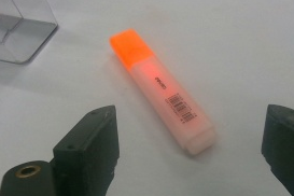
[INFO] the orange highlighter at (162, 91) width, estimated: 1 inch
